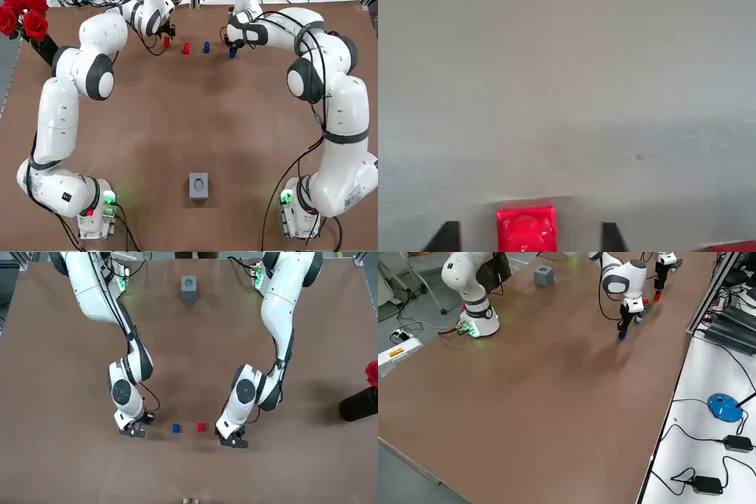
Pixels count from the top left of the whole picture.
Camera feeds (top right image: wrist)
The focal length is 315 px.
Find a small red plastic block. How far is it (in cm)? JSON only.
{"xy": [526, 232], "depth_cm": 16.0}
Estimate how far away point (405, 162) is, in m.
0.205
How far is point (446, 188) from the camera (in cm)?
20.4
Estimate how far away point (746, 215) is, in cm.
20.7
